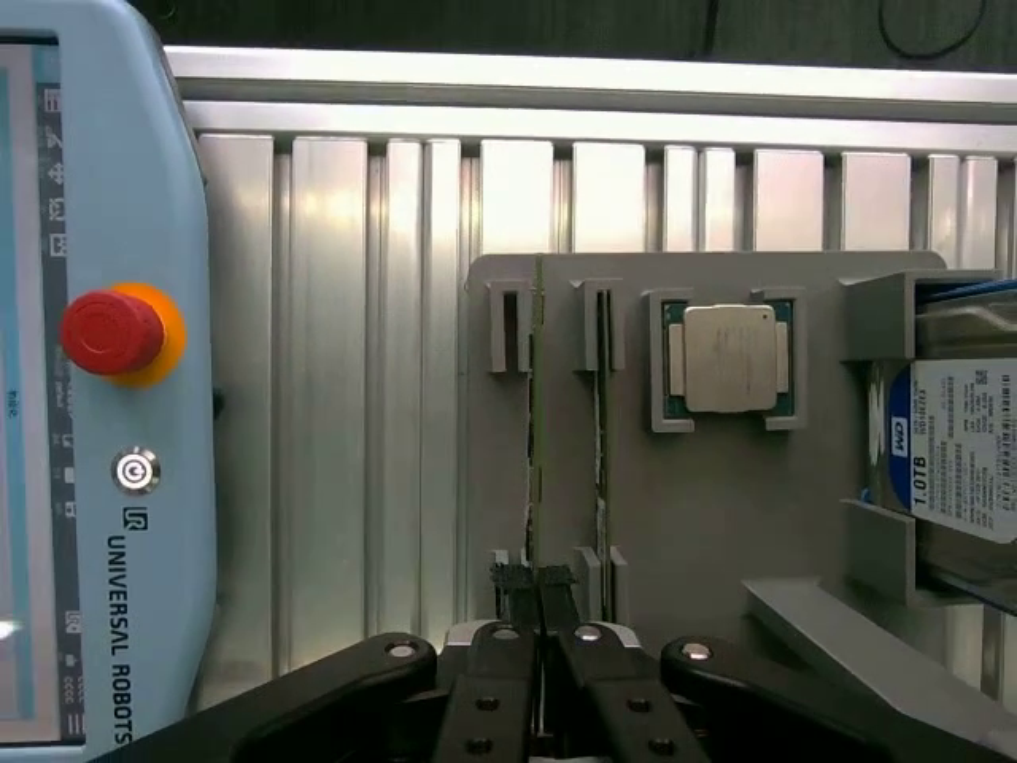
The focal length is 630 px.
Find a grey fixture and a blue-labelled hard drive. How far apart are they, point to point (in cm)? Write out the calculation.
Grey fixture: at (699, 507), depth: about 26.6 cm
Blue-labelled hard drive: at (954, 452), depth: about 21.5 cm
Offset across the image: about 7.9 cm
Depth offset = 26.6 - 21.5 = 5.1 cm
Distance = sqrt(offset across the image^2 + depth offset^2) = sqrt(7.9^2 + 5.1^2) = 9.4 cm
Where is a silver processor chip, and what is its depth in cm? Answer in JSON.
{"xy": [730, 358], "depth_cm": 25.1}
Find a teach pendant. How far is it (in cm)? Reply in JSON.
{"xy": [96, 398], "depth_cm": 22.6}
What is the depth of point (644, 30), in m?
1.117
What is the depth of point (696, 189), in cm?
27.3
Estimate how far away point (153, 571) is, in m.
0.230
